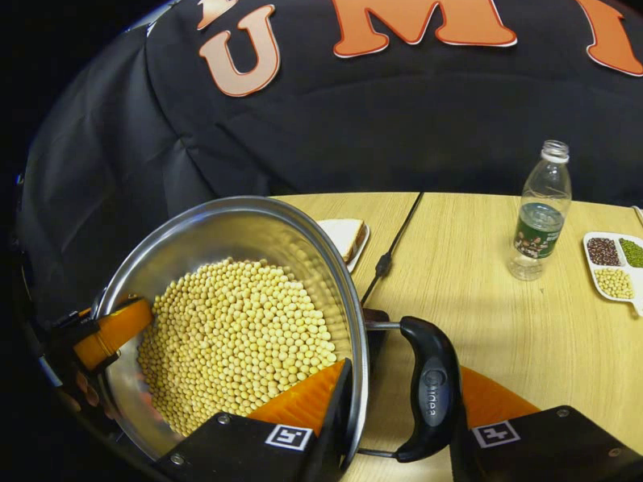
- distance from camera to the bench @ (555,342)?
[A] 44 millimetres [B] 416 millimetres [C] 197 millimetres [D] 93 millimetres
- C
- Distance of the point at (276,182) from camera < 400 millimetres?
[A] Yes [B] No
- B
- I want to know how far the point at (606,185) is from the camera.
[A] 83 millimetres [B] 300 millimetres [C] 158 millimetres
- B
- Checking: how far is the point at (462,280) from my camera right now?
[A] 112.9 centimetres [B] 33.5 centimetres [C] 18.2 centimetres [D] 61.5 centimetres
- B
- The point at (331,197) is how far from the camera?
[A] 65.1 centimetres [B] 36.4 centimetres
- A
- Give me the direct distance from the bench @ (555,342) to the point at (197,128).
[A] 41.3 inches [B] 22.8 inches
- A
